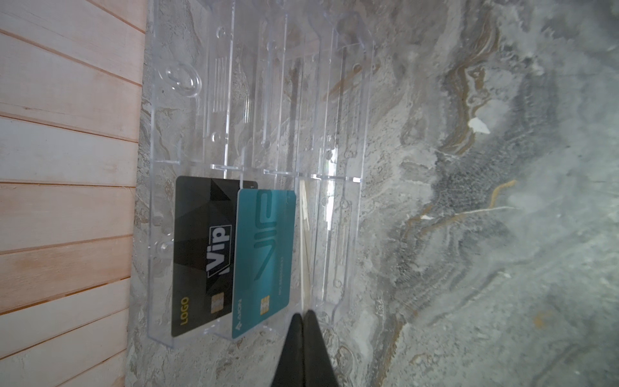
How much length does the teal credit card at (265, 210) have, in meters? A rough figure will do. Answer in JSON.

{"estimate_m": 0.08}

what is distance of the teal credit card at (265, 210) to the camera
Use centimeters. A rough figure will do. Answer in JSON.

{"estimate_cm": 14}

